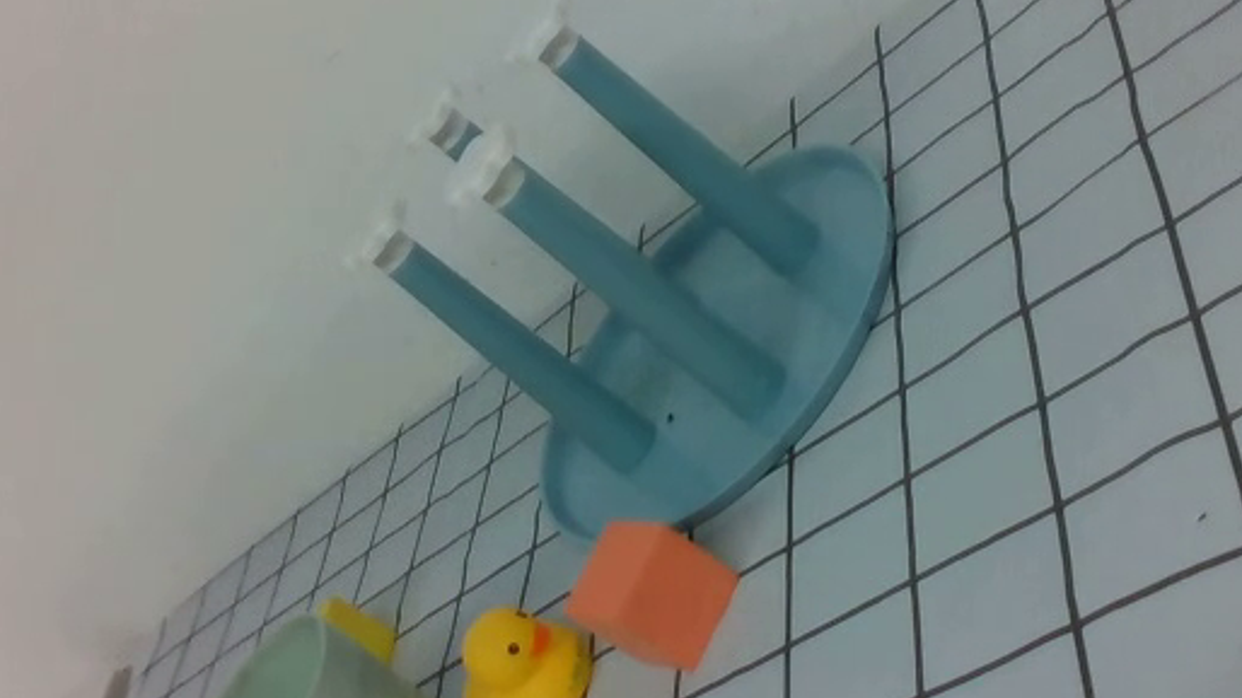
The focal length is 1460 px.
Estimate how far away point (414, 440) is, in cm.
66.7
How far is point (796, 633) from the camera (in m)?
0.40
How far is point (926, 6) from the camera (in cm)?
53.5
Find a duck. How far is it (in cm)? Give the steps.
Location: (525, 665)
Opposite edges: (467, 677), (590, 677)
Apparent span = 590 - 467 = 123 px
True span ≈ 3.8 cm
Depth = focal length · true span / apparent span = 1460 · 3.8 / 123 = 45.1 cm
